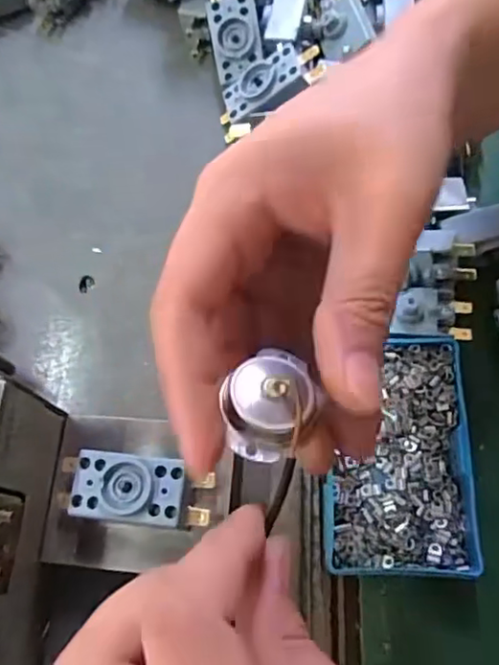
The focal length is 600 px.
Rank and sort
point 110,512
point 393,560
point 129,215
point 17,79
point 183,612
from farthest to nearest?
point 17,79
point 129,215
point 393,560
point 110,512
point 183,612

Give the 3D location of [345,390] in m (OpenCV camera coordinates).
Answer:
(0.024, 0.015, 0.150)

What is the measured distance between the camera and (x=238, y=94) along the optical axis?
339 millimetres

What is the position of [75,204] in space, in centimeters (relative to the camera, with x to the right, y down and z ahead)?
(-10.2, -7.5, 35.1)

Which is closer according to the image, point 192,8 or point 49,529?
point 49,529

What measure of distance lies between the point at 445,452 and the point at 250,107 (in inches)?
8.29

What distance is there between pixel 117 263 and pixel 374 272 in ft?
0.685

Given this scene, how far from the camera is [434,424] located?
0.305 meters

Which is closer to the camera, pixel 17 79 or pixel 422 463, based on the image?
pixel 422 463

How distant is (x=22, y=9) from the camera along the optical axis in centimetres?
40.6

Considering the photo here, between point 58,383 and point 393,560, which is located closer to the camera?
point 393,560

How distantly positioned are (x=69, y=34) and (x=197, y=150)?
137 mm

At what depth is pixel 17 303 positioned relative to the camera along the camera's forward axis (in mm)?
332

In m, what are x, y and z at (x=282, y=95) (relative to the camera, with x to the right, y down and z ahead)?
(0.017, -0.127, 0.325)

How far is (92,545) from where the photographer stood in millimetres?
256

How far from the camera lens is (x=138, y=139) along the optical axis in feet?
1.186

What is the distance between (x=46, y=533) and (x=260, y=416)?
149 mm

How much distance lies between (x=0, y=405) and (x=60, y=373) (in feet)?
0.283

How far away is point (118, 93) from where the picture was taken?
378mm

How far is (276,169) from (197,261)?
33mm

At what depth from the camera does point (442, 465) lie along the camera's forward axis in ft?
0.984

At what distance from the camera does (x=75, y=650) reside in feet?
0.439

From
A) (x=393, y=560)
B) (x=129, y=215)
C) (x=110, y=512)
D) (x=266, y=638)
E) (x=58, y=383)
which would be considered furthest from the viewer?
(x=129, y=215)
